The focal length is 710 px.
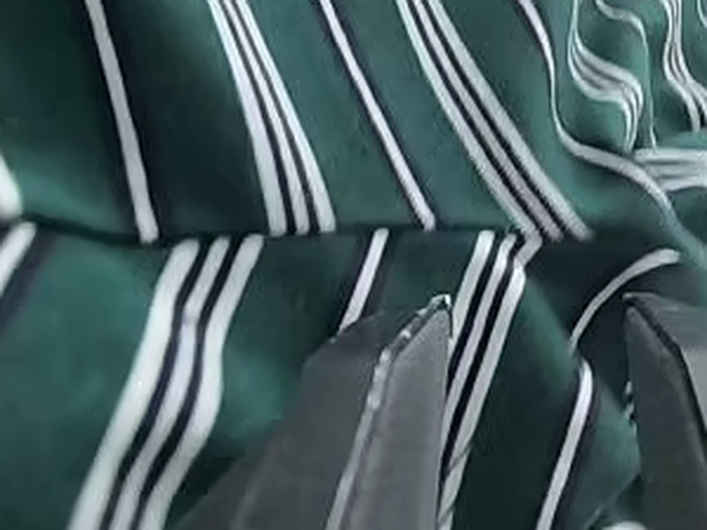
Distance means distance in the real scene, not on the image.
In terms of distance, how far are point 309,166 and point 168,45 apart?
0.078 ft

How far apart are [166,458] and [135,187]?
0.036 meters

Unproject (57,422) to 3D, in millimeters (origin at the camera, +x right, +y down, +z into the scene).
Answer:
(-32, 18, 87)

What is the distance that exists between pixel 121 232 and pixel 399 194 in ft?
0.134

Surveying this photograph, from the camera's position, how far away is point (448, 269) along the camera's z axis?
114mm

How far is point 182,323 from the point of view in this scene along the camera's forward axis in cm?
9.7

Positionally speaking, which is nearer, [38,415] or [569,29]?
[38,415]

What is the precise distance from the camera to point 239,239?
0.106 m

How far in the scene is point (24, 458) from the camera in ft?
0.282

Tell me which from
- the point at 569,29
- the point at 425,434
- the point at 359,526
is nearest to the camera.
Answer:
the point at 359,526

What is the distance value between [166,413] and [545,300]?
6.1 cm

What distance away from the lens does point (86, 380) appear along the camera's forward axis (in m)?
0.090

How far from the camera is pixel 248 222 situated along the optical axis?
107 millimetres

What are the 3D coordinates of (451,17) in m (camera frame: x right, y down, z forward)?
(0.018, -0.046, 0.135)

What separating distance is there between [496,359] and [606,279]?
0.031 metres

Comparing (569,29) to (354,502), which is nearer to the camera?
(354,502)

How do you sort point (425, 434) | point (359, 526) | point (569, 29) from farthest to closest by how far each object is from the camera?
point (569, 29)
point (425, 434)
point (359, 526)

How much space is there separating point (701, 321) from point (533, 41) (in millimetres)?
77

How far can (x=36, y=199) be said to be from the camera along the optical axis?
3.84 inches

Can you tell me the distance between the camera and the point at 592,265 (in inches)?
4.94

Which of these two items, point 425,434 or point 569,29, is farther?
point 569,29

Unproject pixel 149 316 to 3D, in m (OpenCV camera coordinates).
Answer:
(-0.024, 0.006, 0.095)

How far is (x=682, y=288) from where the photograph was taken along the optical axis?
0.421 feet
